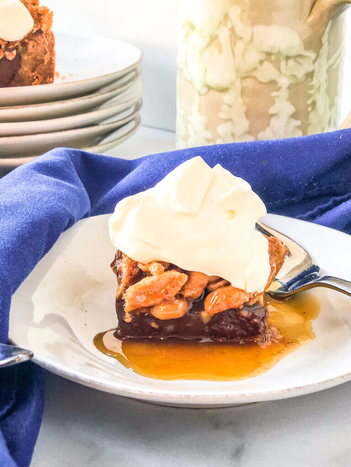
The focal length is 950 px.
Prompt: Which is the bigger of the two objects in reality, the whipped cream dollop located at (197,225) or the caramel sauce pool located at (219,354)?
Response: The caramel sauce pool.

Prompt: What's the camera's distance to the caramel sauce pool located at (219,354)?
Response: 16.6 inches.

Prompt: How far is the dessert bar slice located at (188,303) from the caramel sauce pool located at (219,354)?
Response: 1.1 inches.

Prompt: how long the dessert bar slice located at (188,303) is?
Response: 2.6 inches.

